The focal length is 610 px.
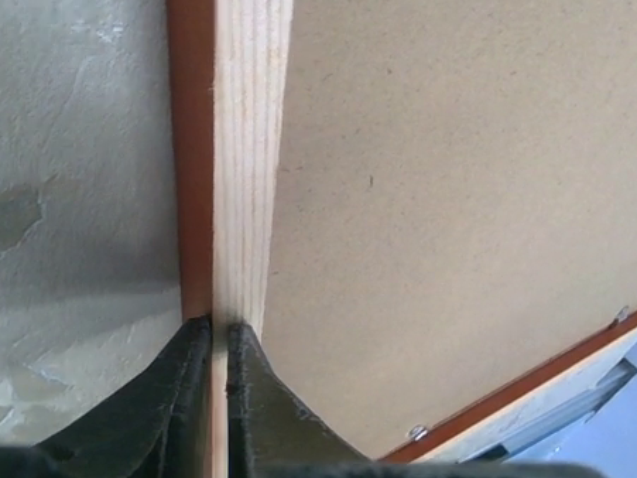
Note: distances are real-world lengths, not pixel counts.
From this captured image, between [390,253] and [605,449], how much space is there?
2.151ft

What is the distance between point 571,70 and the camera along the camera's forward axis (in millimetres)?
177

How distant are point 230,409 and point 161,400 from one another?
1.1cm

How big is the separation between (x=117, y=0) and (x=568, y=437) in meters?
0.761

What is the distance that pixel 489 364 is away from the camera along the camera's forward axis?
326 millimetres

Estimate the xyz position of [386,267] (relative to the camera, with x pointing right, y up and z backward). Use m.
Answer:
(0.021, -0.009, -0.196)

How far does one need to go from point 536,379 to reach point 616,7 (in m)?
0.267

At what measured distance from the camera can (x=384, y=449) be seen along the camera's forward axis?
329 mm

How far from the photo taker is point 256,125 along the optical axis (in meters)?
0.115

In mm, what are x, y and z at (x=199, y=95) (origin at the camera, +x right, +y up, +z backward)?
(-21, 26, -107)

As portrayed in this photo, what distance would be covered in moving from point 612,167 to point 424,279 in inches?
3.41

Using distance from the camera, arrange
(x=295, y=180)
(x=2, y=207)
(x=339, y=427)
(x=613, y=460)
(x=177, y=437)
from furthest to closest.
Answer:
(x=613, y=460), (x=339, y=427), (x=295, y=180), (x=2, y=207), (x=177, y=437)

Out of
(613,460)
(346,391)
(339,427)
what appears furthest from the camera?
(613,460)

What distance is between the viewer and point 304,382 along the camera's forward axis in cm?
22.0

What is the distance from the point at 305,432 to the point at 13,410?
0.104 m

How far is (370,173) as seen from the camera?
15.8cm

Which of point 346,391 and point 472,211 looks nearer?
point 472,211

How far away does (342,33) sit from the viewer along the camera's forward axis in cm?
12.1

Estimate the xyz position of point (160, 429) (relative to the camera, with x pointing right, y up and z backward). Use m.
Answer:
(-0.021, -0.025, -0.080)

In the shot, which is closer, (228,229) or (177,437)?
(177,437)

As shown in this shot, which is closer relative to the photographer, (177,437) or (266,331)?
(177,437)

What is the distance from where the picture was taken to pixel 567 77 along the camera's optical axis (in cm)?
17.9

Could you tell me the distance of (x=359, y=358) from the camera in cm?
23.1
